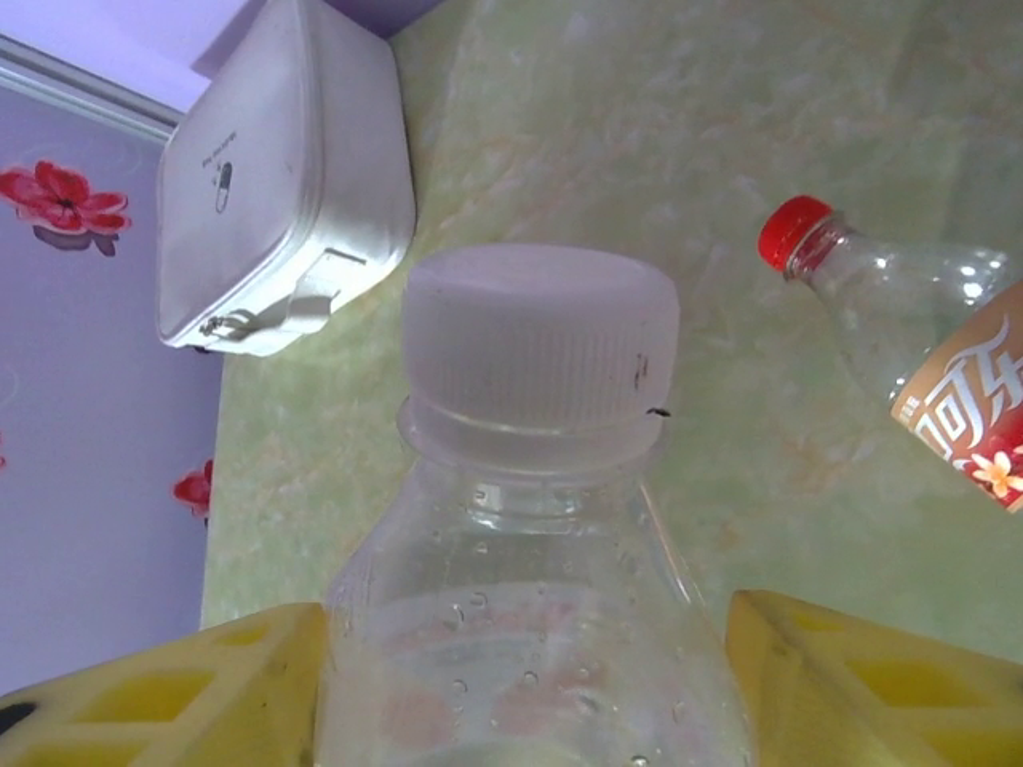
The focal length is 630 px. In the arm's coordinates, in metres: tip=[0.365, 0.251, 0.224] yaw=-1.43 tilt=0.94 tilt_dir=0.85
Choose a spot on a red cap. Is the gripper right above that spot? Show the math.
Red cap: pixel (801, 214)
Where the gripper would land: (527, 628)
Error right in the image ≈ 0.001 m
Error up in the image ≈ 0.130 m
Image right, in the arm's axes = (cos(yaw), sin(yaw)) = (cos(-1.43), sin(-1.43)) = (0.140, -0.990)
Image up, in the arm's axes = (-sin(yaw), cos(yaw)) = (0.990, 0.140)
Move = error right · image right + error up · image up = 0.001 · (0.140, -0.990) + 0.130 · (0.990, 0.140) = (0.129, 0.017) m
New position = tip + move = (0.365, 0.251) + (0.129, 0.017) = (0.494, 0.268) m
Distance to move = √(0.129² + 0.017²) = 0.130 m
Lined up (within 0.02 m)? 0.130 ≥ 0.02, so no
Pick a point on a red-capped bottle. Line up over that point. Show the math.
Red-capped bottle: pixel (875, 291)
Where the gripper would land: (527, 628)
Error right in the image ≈ 0.020 m
Error up in the image ≈ 0.097 m
Image right, in the arm's axes = (cos(yaw), sin(yaw)) = (cos(-1.43), sin(-1.43)) = (0.140, -0.990)
Image up, in the arm's axes = (-sin(yaw), cos(yaw)) = (0.990, 0.140)
Move = error right · image right + error up · image up = 0.020 · (0.140, -0.990) + 0.097 · (0.990, 0.140) = (0.099, -0.006) m
New position = tip + move = (0.365, 0.251) + (0.099, -0.006) = (0.464, 0.245) m
Distance to move = √(0.099² + (-0.006)²) = 0.099 m
Lined up before the move (within 0.02 m)? 0.099 ≥ 0.02, so no
